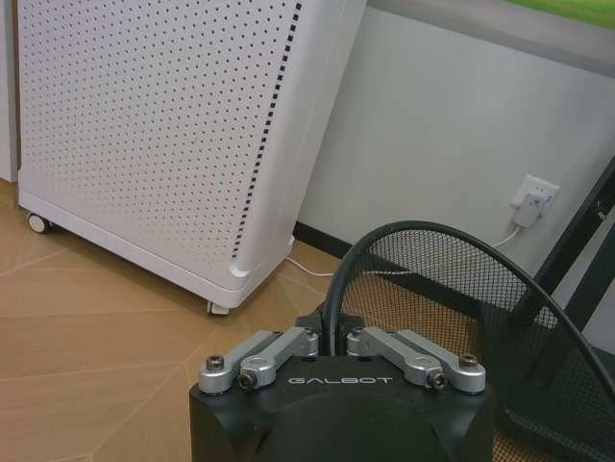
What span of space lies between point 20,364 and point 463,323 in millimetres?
1016

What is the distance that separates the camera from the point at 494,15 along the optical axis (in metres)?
0.88

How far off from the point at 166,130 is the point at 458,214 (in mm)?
788

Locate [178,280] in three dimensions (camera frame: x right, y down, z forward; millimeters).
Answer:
(-261, 88, 760)

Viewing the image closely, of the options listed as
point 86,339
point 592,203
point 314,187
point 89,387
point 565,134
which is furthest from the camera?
point 314,187

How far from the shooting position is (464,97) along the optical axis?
37.78 inches

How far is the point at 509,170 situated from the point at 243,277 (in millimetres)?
739

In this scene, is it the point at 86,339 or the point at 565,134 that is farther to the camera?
the point at 565,134

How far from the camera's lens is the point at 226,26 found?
0.57 m

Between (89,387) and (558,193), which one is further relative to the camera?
(558,193)

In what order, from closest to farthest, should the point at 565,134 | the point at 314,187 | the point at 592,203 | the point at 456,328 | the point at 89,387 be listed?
the point at 89,387, the point at 592,203, the point at 565,134, the point at 456,328, the point at 314,187

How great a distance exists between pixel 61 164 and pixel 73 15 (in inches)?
10.97

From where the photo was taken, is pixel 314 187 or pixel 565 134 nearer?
pixel 565 134

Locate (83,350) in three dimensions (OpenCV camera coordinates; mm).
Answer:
(-379, 192, 634)

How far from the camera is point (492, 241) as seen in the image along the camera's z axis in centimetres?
104.2

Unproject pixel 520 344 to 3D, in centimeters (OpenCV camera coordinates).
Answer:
(51.2, 25.9, 90.8)

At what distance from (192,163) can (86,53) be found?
27.2cm

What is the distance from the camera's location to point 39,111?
2.437ft

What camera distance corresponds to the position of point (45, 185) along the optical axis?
2.629ft

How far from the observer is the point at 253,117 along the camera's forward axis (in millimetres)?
604

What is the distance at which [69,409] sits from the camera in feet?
1.77

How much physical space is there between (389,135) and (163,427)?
86.9cm

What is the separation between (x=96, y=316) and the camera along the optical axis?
70.8 cm
